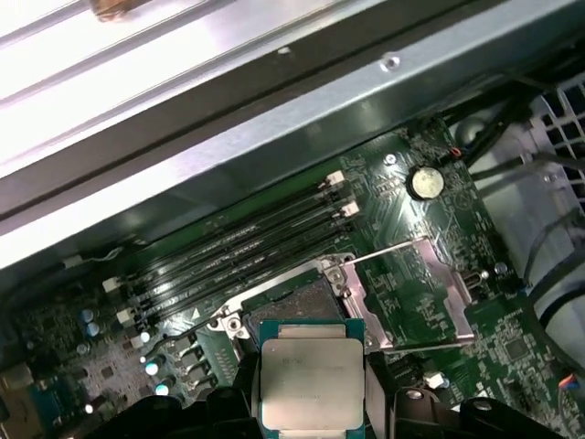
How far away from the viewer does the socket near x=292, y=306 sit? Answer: About 9.0 inches.
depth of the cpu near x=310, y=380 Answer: About 5.9 inches.
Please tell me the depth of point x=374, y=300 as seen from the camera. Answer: About 9.2 inches.
